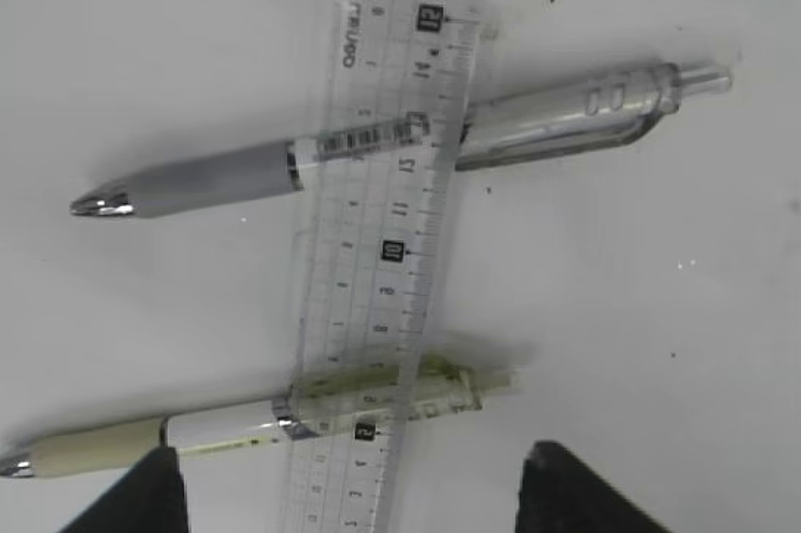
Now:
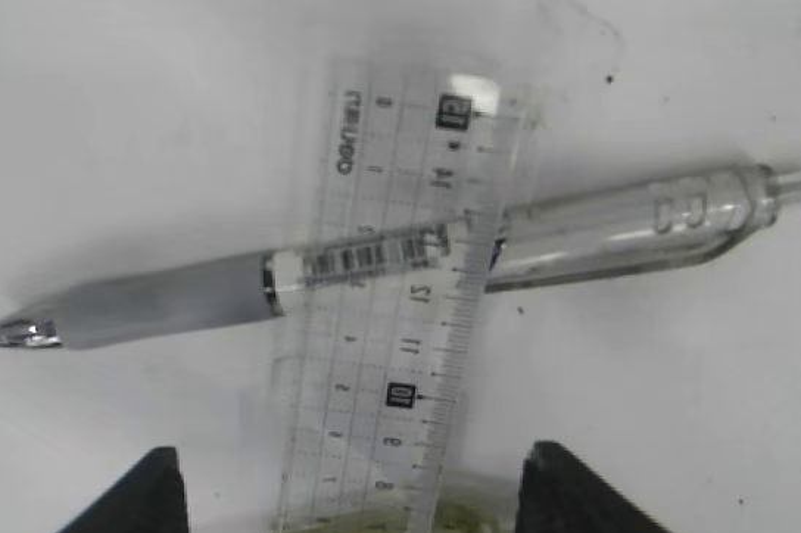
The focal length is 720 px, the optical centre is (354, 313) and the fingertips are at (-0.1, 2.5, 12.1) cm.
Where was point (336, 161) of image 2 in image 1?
[342, 57]
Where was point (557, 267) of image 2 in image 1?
[512, 146]
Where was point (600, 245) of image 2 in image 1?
[545, 126]
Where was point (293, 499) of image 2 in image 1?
[309, 342]
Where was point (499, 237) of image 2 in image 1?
[467, 122]
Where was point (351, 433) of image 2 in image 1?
[354, 283]
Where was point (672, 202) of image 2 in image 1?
[599, 91]
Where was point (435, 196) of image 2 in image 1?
[416, 85]
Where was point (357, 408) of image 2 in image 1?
[359, 262]
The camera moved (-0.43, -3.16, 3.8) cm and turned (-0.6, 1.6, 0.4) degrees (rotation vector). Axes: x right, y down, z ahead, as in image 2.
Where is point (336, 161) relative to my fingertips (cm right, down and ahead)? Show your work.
Match in image 1: (342, 57)
Lens distortion: small
With the camera's turn undone = (342, 57) rotated by (0.6, -1.6, -0.4) degrees = (320, 48)
Parallax in y = 48 - 161 = -113 px
Pixels from centre = 48 - 313 = -265 px
Depth = (focal length · move down - pixels from centre · move ahead) / parallax = (720 · (-3.16) - (-265) · 3.8) / (-113) = (-2275.2 - (-1007)) / (-113) = -1268.2 / (-113) = 11.2 cm
Right of the camera = (x - centre x) · depth / focal length = (336 - 354) · 11.2 / 720 = -0.3 cm
Down from the camera = (y - centre y) · depth / focal length = (161 - 313) · 11.2 / 720 = -2.4 cm
From the fingertips = (right, down, depth) - fingertips = (-0.3, -2.4, 11.2) - (-0.1, 2.5, 12.1) = (-0.2, -4.9, -0.9) cm
If I closed now, would that point be between the fingertips? no
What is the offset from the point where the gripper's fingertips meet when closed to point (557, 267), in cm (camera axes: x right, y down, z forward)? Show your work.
Match in image 1: (512, 146)
Lens distortion: small
With the camera's turn undone = (512, 146) rotated by (0.6, -1.6, -0.4) degrees = (490, 138)
Parallax in y = 138 - 267 = -129 px
Pixels from centre = 138 - 313 = -175 px
Depth = (focal length · move down - pixels from centre · move ahead) / parallax = (720 · (-3.16) - (-175) · 3.8) / (-129) = (-2275.2 - (-665)) / (-129) = -1610.2 / (-129) = 12.5 cm
Right of the camera = (x - centre x) · depth / focal length = (557 - 354) · 12.5 / 720 = 3.5 cm
Down from the camera = (y - centre y) · depth / focal length = (267 - 313) · 12.5 / 720 = -0.8 cm
From the fingertips = (right, down, depth) - fingertips = (3.5, -0.8, 12.5) - (-0.1, 2.5, 12.1) = (3.6, -3.3, 0.4) cm
If I closed now, would that point be between the fingertips? no
